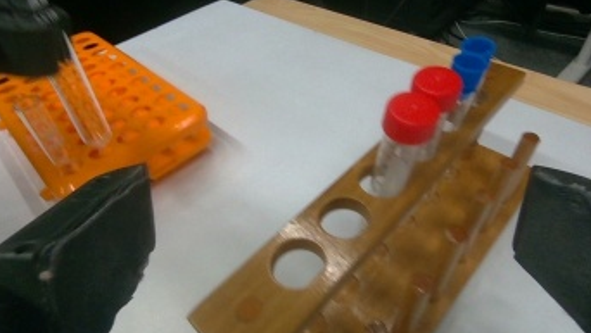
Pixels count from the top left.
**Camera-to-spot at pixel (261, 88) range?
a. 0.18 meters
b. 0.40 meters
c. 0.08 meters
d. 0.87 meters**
b

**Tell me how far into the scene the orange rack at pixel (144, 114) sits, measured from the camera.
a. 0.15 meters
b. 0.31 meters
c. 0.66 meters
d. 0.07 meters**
b

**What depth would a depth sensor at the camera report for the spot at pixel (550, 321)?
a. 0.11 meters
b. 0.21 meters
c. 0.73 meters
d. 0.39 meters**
b

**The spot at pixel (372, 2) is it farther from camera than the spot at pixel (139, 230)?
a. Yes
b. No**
a

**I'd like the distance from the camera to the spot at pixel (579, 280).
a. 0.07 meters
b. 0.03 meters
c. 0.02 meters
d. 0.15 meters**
a

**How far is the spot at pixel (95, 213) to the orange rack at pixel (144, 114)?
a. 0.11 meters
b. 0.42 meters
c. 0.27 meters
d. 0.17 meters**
c

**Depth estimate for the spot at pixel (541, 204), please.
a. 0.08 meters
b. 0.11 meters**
a

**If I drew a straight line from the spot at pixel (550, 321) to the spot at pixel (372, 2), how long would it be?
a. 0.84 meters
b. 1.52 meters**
b

